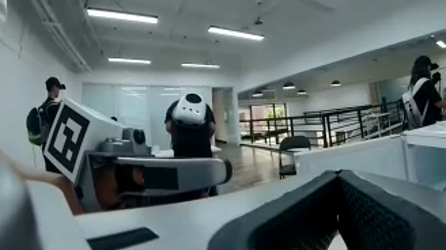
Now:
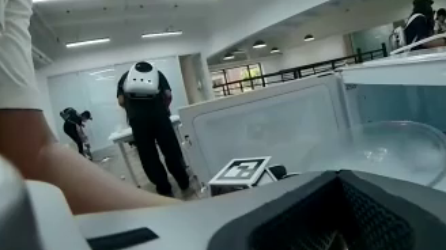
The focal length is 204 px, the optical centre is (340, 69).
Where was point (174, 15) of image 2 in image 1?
[214, 50]
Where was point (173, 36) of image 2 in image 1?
[210, 68]
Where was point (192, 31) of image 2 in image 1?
[228, 67]
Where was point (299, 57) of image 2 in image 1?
[324, 101]
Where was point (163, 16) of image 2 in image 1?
[204, 49]
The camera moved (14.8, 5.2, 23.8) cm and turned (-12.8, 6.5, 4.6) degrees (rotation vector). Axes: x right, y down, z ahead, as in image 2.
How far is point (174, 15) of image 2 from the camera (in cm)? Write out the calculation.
In image 1: (214, 50)
Lens distortion: too large to triangulate
Depth by eye ≈ 497.0 cm
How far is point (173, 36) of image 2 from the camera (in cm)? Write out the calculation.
In image 1: (210, 68)
Lens distortion: too large to triangulate
Depth by eye ≈ 496.2 cm
